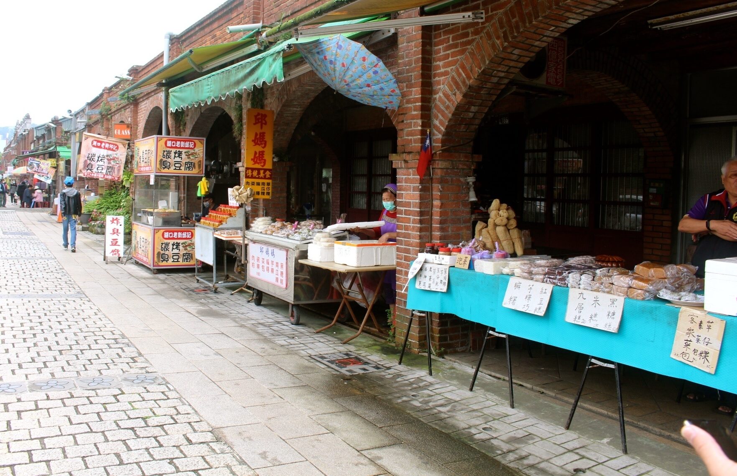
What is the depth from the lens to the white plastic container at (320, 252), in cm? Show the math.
Opposite edges: (307, 252), (334, 252)
Real size parallel to the image plane ≈ 31.7 cm
Size in the image = 334 - 307 = 27 px
Focal length ≈ 620 px
Depth = focal length × real size / size in the image = 620 × 31.7 / 27 = 727.9 cm
